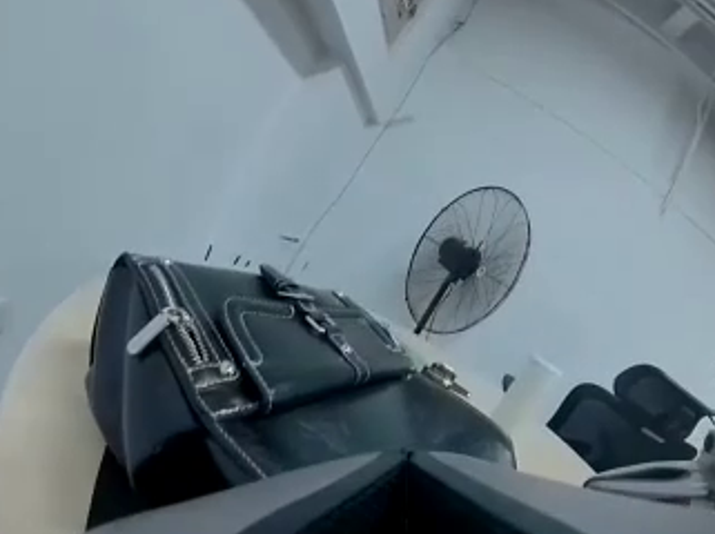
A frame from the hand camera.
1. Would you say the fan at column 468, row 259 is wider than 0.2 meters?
yes
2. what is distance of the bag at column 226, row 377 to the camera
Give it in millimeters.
154 millimeters
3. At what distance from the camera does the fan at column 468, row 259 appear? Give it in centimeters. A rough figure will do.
158 centimeters
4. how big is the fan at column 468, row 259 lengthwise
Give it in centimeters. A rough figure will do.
75 centimeters
